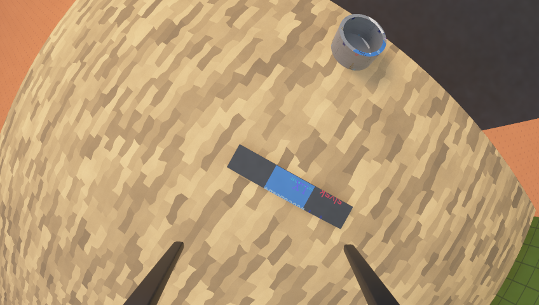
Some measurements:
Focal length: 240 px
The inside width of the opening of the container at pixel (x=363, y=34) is 0.049 meters.
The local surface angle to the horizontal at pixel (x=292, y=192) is 0 deg.
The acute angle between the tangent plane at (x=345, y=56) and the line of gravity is 0 deg.
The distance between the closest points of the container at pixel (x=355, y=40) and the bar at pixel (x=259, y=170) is 0.147 meters.
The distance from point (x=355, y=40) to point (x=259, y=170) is 0.208 meters.
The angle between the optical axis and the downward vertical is 4 deg.
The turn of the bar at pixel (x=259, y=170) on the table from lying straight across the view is 29 deg.
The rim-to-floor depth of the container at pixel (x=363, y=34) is 0.039 meters.
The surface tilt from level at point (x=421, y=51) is 90 deg.
